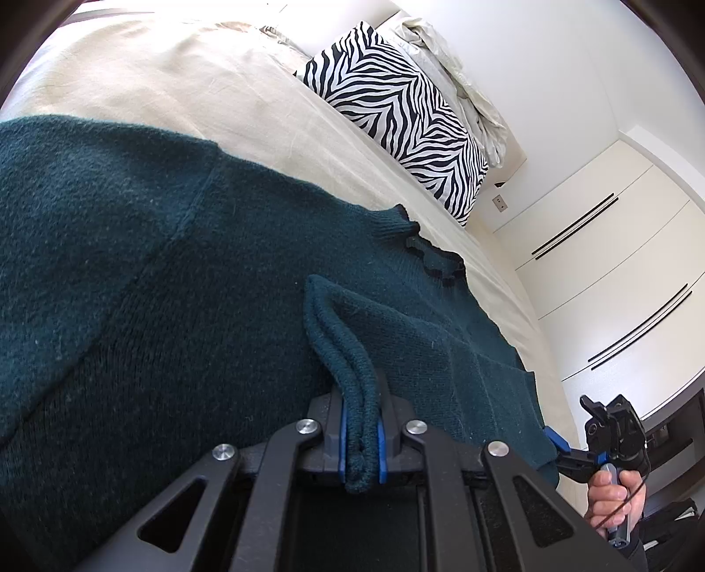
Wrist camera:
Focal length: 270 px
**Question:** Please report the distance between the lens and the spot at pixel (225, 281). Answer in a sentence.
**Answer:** The spot at pixel (225, 281) sits 93 millimeters from the camera.

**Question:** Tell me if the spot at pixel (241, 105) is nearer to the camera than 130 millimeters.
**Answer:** no

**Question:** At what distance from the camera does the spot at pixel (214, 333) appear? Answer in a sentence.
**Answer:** The picture puts the spot at pixel (214, 333) at a depth of 84 millimeters.

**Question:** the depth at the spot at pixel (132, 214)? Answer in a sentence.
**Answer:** Seen from the camera, the spot at pixel (132, 214) lies at a depth of 68 millimeters.

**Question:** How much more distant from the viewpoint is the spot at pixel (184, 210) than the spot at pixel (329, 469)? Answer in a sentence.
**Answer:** Subtracting the depth of the spot at pixel (329, 469) from that of the spot at pixel (184, 210) gives 20 millimeters.

